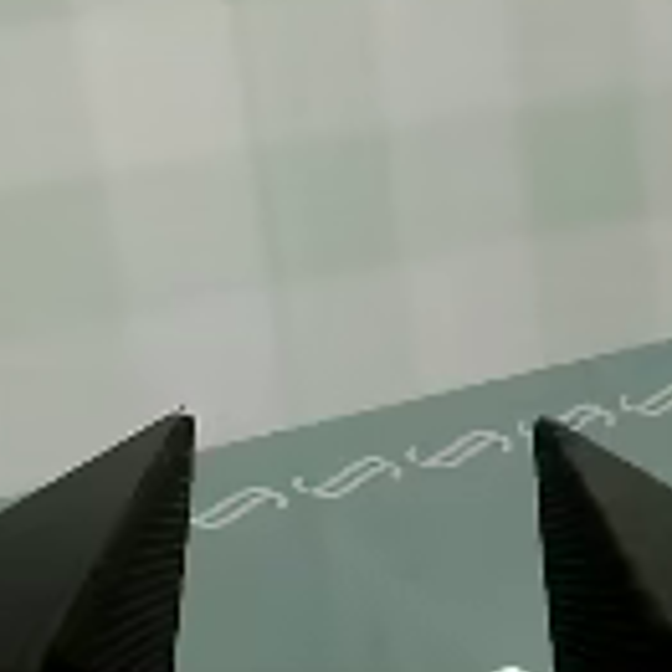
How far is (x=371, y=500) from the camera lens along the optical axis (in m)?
0.356

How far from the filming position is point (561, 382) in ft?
1.202

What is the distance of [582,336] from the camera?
14.36 inches

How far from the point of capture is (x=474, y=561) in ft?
1.214

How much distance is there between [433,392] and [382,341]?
23 millimetres

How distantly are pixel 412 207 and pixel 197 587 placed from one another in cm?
12.1

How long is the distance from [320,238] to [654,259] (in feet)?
0.343

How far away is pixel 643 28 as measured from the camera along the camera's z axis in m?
0.348

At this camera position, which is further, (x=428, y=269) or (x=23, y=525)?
(x=428, y=269)

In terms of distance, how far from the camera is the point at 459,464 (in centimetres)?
36.2

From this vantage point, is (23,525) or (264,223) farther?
(264,223)

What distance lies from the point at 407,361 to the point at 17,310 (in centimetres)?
10.7

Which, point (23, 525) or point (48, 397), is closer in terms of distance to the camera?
point (23, 525)

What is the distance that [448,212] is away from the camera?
1.126 ft

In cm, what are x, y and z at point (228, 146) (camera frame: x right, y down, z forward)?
(-2.8, -4.9, 32.0)

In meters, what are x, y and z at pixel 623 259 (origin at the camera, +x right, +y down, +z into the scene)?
(0.085, -0.023, 0.363)

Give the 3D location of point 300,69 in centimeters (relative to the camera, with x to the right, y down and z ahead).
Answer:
(-0.9, -7.0, 32.1)

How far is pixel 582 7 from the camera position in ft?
1.120

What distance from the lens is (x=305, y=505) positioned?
35.0 centimetres

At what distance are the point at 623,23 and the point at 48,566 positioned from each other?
0.982ft

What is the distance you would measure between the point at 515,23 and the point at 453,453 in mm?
125
